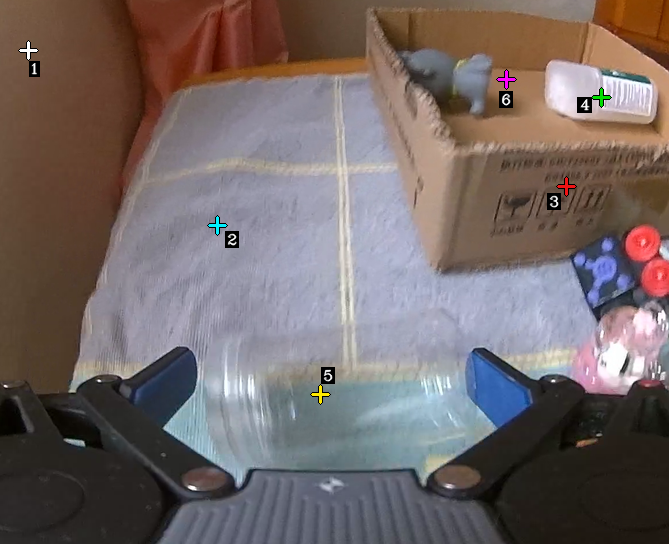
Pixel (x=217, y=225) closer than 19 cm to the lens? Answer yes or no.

No

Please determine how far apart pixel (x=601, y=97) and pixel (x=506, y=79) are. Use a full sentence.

distance from pixel (x=601, y=97) to pixel (x=506, y=79) is roughly 11.6 cm

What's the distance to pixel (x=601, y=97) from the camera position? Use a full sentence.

Looking through the camera, pixel (x=601, y=97) is about 25.6 cm away.

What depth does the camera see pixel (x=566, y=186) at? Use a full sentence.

The camera is separated from pixel (x=566, y=186) by 18.2 cm.

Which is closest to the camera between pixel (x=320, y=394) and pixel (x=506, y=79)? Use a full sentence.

Checking pixel (x=320, y=394) against pixel (x=506, y=79), the one with less depth is pixel (x=320, y=394).

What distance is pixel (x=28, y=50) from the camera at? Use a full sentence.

Pixel (x=28, y=50) sits 34.8 cm from the camera.

